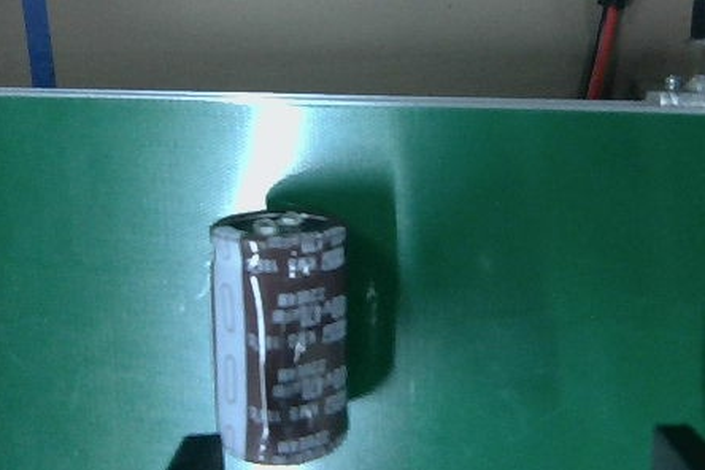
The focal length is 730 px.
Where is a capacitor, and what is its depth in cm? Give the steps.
Position in the image: (277, 262)
Endpoints: (214, 338), (344, 337)
Apparent size = √((344 - 214)² + (338 - 337)²) = 130 px
True size ≈ 2.9 cm
Depth = focal length · true size / apparent size = 730 · 2.9 / 130 = 16.3 cm
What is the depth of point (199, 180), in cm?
18.6
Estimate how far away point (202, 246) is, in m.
0.188
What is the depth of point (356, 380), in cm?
18.1
